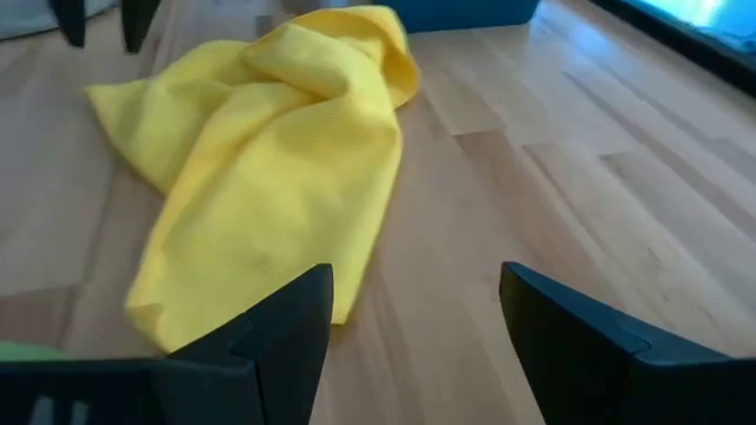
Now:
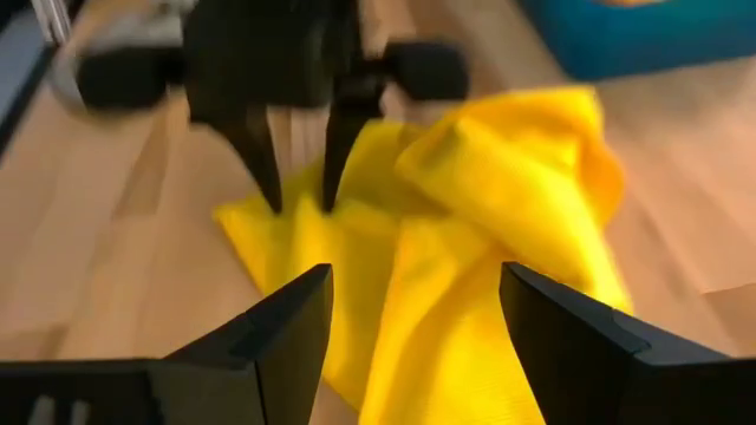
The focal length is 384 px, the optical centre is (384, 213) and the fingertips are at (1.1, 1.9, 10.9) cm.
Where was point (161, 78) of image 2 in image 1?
out of view
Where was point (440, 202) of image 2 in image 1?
[271, 74]
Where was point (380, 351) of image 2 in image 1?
[197, 157]
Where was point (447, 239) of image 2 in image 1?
[270, 93]
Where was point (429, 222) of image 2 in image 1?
[259, 84]
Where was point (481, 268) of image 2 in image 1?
[293, 108]
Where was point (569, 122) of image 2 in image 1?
[379, 27]
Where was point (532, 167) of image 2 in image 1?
[345, 49]
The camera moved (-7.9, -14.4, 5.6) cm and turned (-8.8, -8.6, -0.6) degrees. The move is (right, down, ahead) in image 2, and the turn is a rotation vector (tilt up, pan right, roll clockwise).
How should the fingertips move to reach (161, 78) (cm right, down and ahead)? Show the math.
Match in image 1: out of view, so can't triangulate
Depth by eye ≈ 18.7 cm
Right of the camera ≈ -11.0 cm
Down from the camera ≈ -6.7 cm
From the fingertips = (right, down, depth) − fingertips = (-11.0, -6.7, 18.7) − (1.1, 1.9, 10.9) = (-12.1, -8.6, 7.8) cm
Between the fingers? no
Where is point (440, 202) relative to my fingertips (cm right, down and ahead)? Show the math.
Match in image 1: (271, 74)
Lens distortion: small
Corrected for the turn = (271, 74) rotated by (8.8, 8.6, 0.6) degrees = (328, 8)
Shift in y = 8 − 202 = -194 px
Pixels from centre = 8 − 213 = -205 px
Depth = (focal length × move down − pixels from centre × move ahead) ÷ shift = (384 × (-14.4) − (-205) × 5.6) ÷ (-194) = (-5529.6 − (-1148)) ÷ (-194) = -4381.6 ÷ (-194) = 22.6 cm
Right of the camera = (x − centre x) × depth ÷ focal length = (440 − 384) × 22.6 ÷ 384 = 3.3 cm
Down from the camera = (y − centre y) × depth ÷ focal length = (202 − 213) × 22.6 ÷ 384 = -0.6 cm
From the fingertips = (right, down, depth) − fingertips = (3.3, -0.6, 22.6) − (1.1, 1.9, 10.9) = (2.2, -2.5, 11.7) cm
Between the fingers? no
